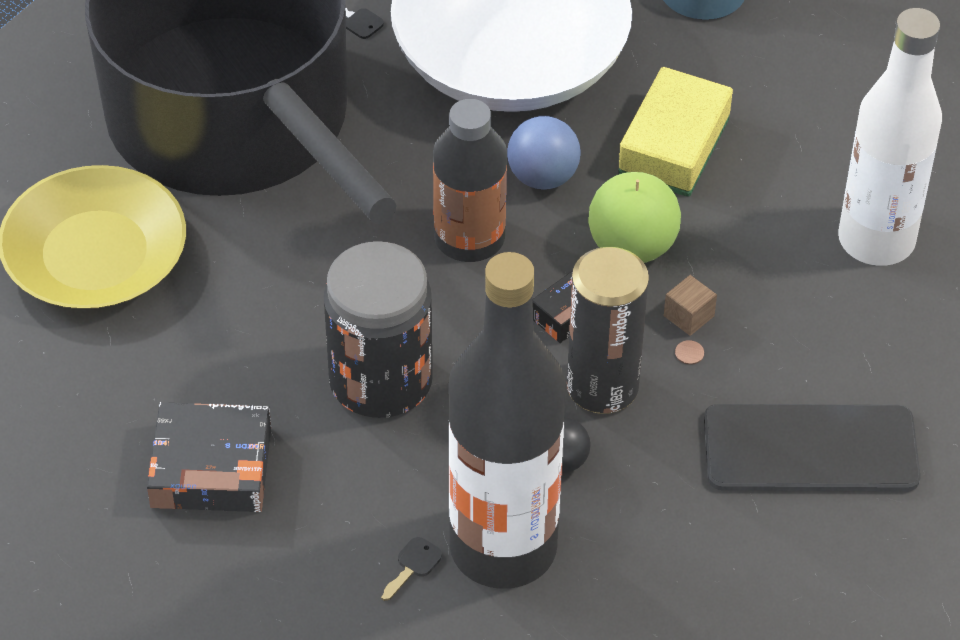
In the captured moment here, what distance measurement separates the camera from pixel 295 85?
6.463ft

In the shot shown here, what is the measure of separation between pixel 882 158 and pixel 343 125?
44.2 centimetres

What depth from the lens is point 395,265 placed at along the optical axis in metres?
1.839

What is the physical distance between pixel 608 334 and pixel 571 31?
1.302ft

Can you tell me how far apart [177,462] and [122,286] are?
0.186 metres

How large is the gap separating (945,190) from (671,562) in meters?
0.417

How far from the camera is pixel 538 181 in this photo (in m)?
2.013

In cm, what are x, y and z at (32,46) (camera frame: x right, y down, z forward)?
(-36.6, -22.4, 213.7)

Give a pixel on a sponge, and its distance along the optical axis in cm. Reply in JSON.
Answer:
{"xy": [676, 129], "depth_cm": 203.5}

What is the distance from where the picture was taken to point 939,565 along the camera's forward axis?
182.8 cm

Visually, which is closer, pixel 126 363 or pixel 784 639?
pixel 784 639

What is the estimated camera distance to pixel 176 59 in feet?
6.965

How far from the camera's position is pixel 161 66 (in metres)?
2.118

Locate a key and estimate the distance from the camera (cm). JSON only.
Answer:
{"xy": [363, 23], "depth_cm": 215.1}

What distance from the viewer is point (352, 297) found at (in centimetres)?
182.1

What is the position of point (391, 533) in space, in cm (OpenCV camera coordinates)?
(-6.2, 15.1, 184.2)

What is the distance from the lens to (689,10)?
84.68 inches

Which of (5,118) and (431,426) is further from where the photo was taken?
(5,118)

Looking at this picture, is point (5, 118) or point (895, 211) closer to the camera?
point (895, 211)
